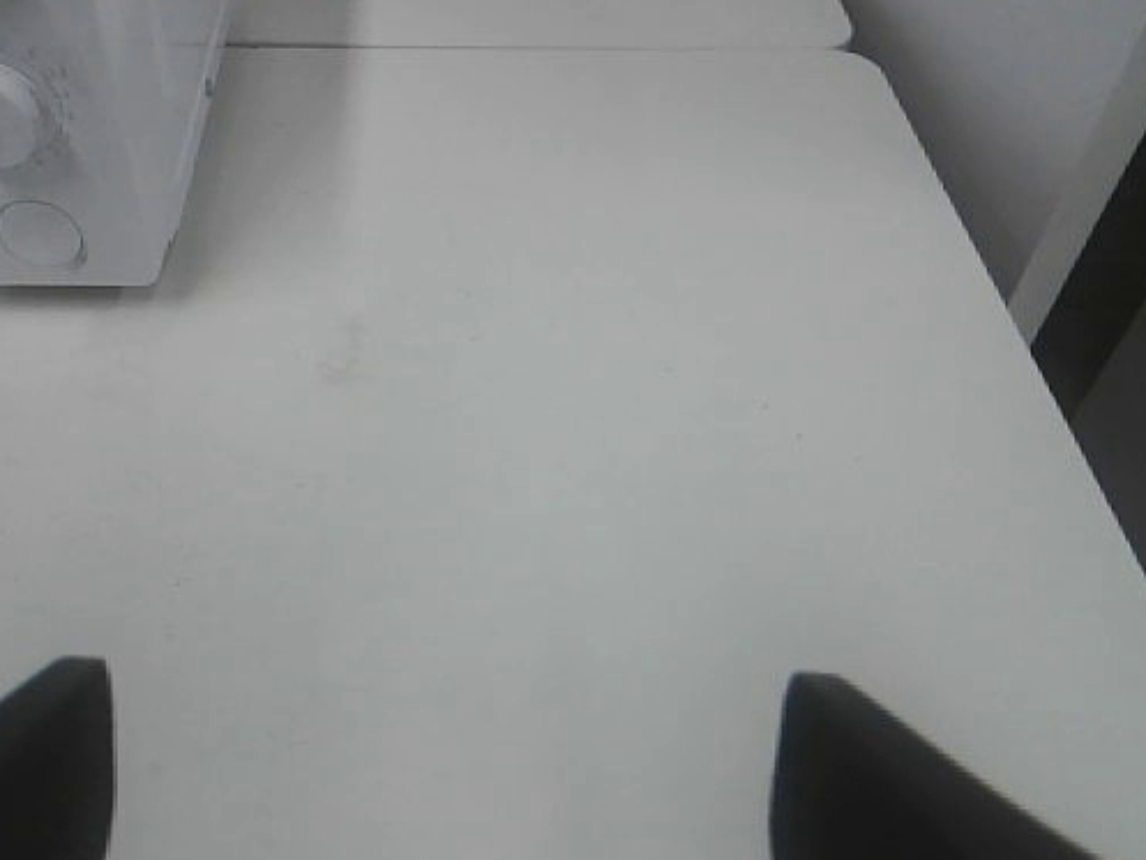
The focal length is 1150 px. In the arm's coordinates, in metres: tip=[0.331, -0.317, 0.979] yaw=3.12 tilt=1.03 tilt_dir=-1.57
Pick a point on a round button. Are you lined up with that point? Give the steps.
Round button: at (38, 234)
Going straight down, the gripper lands: below the picture
Error right in the picture ≈ -0.178 m
Error up in the picture ≈ 0.329 m
Picture right, in the arm's axes = (cos(yaw), sin(yaw)) = (cos(3.12), sin(3.12)) = (-1.000, 0.022)
Picture up, in the arm's axes = (-sin(yaw), cos(yaw)) = (-0.022, -1.000)
Move = error right * picture right + error up * picture up = -0.178 * (-1.000, 0.022) + 0.329 * (-0.022, -1.000) = (0.171, -0.333) m
Goal = tip + move = (0.331, -0.317) + (0.171, -0.333) = (0.502, -0.650) m
Distance to move = sqrt(0.171^2 + (-0.333)^2) = 0.374 m
Lined up (within 0.02 m)? 0.374 >= 0.02, so no
